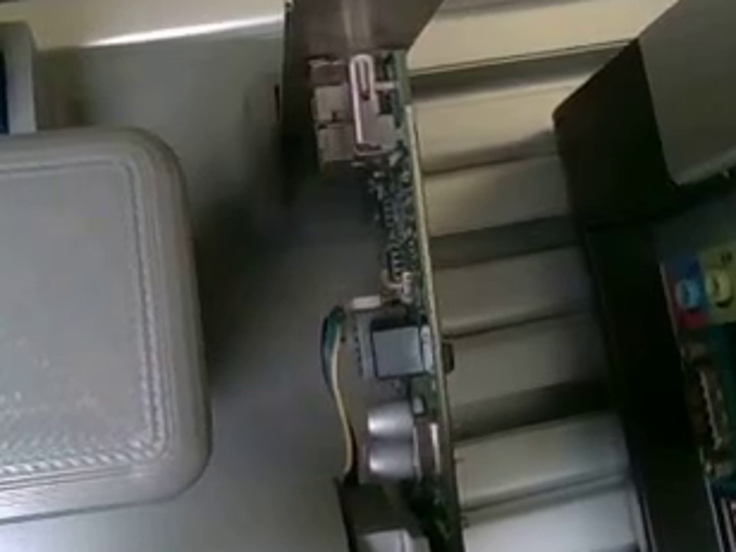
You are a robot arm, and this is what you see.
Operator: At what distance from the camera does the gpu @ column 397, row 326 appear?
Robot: 13.5 cm.
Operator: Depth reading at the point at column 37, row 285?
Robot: 6.6 cm.
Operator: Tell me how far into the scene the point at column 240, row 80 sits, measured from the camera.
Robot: 21.8 cm.
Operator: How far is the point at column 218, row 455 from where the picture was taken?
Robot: 20.2 cm.
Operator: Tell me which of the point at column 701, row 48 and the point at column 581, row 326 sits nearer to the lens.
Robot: The point at column 701, row 48.
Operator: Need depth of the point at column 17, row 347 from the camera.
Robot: 6.5 cm.
